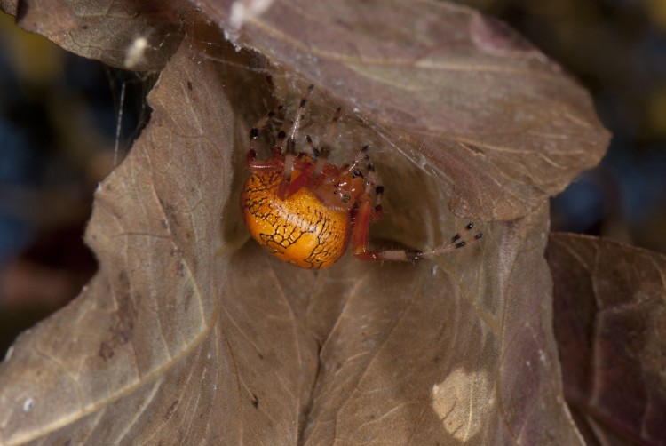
less depth (the surface at column 165, row 292 vs the spider): the surface at column 165, row 292
real distance the surface at column 67, row 370 to the spider seen at column 317, row 201: 4.8 cm
camera range to the surface at column 67, row 370: 10.8 cm
the surface at column 461, row 321 ↔ the surface at column 165, row 292 distance: 3.2 cm
the surface at column 461, row 321 distance from viewpoint: 12.7 cm
the surface at column 630, row 286 observed depth: 13.9 cm
